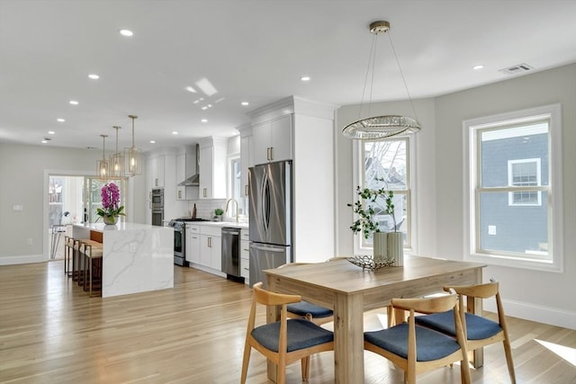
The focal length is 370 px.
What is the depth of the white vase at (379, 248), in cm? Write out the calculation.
Opposite edges: (380, 232), (380, 260)
True size: about 22.7 cm
Apparent size = 260 - 232 = 28 px
Distance from the camera = focal length * true size / apparent size = 370 * 22.7 / 28 = 300.0 cm
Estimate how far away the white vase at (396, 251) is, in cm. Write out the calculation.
Opposite edges: (395, 231), (395, 266)
True size: about 27.7 cm
Apparent size = 266 - 231 = 35 px
Distance from the camera = focal length * true size / apparent size = 370 * 27.7 / 35 = 292.8 cm
